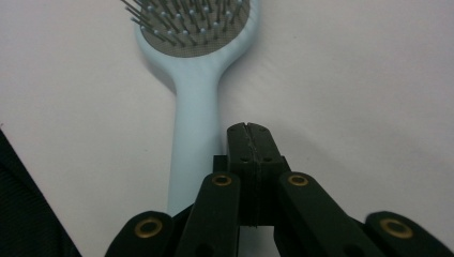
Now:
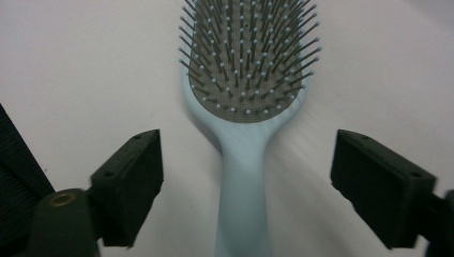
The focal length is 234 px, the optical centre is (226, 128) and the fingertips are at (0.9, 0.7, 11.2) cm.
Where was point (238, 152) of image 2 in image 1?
[188, 87]
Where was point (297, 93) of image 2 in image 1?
[244, 23]
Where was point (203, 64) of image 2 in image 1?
[151, 5]
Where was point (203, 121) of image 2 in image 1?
[155, 62]
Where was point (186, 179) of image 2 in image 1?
[142, 124]
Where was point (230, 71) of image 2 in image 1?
[175, 8]
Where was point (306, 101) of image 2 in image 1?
[261, 42]
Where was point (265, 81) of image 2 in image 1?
[210, 13]
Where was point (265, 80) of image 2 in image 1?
[209, 12]
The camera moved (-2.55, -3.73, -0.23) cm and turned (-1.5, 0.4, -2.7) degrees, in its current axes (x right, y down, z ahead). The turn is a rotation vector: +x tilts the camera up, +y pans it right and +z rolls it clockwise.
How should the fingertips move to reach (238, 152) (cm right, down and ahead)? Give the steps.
In image 1: (188, 87)
Lens distortion: small
With the camera's turn undone = (188, 87) rotated by (1.5, -0.4, 2.7) degrees = (188, 79)
Parallax in y = 79 − 152 = -73 px
Pixels from centre = 79 − 128 = -49 px
Depth = (focal length × move down − pixels from centre × move ahead) ÷ parallax = (234 × (-3.73) − (-49) × (-0.23)) ÷ (-73) = (-872.82 − 11.27) ÷ (-73) = -884.09 ÷ (-73) = 12.1 cm
Right of the camera = (x − centre x) × depth ÷ focal length = (238 − 226) × 12.1 ÷ 234 = 0.6 cm
Down from the camera = (y − centre y) × depth ÷ focal length = (152 − 128) × 12.1 ÷ 234 = 1.2 cm
Offset = (right, down, depth) − fingertips = (0.6, 1.2, 12.1) − (0.9, 0.7, 11.2) = (-0.3, 0.5, 0.9) cm
Between the fingers? maybe
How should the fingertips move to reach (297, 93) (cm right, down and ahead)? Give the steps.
In image 1: (244, 23)
Lens distortion: small
With the camera's turn undone = (244, 23) rotated by (1.5, -0.4, 2.7) degrees = (248, 17)
Parallax in y = 17 − 93 = -76 px
Pixels from centre = 17 − 128 = -111 px
Depth = (focal length × move down − pixels from centre × move ahead) ÷ parallax = (234 × (-3.73) − (-111) × (-0.23)) ÷ (-76) = (-872.82 − 25.53) ÷ (-76) = -898.35 ÷ (-76) = 11.8 cm
Right of the camera = (x − centre x) × depth ÷ focal length = (297 − 226) × 11.8 ÷ 234 = 3.6 cm
Down from the camera = (y − centre y) × depth ÷ focal length = (93 − 128) × 11.8 ÷ 234 = -1.8 cm
Offset = (right, down, depth) − fingertips = (3.6, -1.8, 11.8) − (0.9, 0.7, 11.2) = (2.7, -2.5, 0.6) cm
Between the fingers? no
